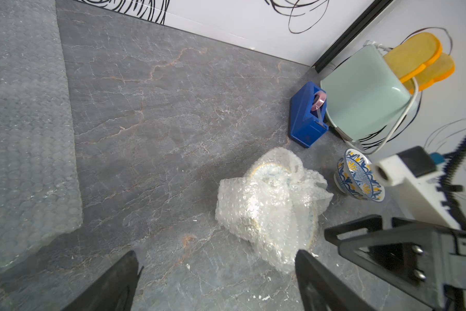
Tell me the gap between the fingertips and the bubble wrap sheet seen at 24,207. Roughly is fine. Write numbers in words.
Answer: two hundred eleven millimetres
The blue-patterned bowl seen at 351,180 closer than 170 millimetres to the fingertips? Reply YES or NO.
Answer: NO
